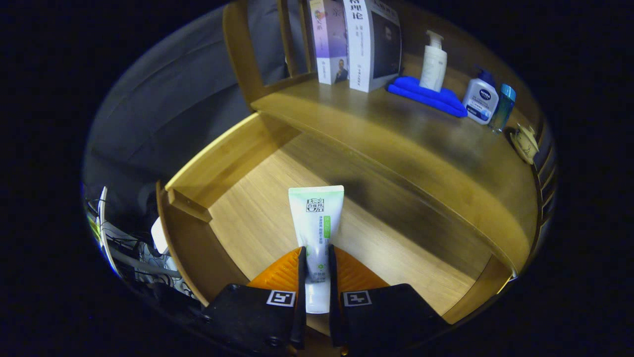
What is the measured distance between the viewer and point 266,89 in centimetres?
21.4

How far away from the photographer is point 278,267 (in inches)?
3.96

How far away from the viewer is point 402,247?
179 millimetres

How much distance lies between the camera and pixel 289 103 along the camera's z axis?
19.7 cm

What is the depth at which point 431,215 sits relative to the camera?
20.0 cm

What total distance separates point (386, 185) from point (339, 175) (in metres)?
0.07

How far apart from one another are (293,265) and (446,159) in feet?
0.57

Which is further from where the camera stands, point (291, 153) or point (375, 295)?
point (291, 153)

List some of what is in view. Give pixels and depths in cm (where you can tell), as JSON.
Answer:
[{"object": "countertop", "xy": [396, 144], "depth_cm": 13.7}, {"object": "blue cloth", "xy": [426, 93], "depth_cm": 17.2}, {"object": "white-and-green tube", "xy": [315, 233]}, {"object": "pump bottle", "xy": [434, 62]}, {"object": "open wooden drawer", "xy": [257, 218], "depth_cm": 21.6}]

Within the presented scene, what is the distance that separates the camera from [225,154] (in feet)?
0.70

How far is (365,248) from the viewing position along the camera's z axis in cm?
18.5

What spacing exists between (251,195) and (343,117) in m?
0.18

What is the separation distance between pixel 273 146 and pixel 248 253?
0.21 m

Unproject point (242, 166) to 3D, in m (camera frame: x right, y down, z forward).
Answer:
(-0.134, -0.037, 0.251)

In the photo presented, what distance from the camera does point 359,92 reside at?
206mm

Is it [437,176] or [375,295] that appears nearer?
[375,295]

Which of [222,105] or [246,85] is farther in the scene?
[222,105]

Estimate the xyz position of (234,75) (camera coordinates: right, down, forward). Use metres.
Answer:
(-0.384, -0.556, 0.475)
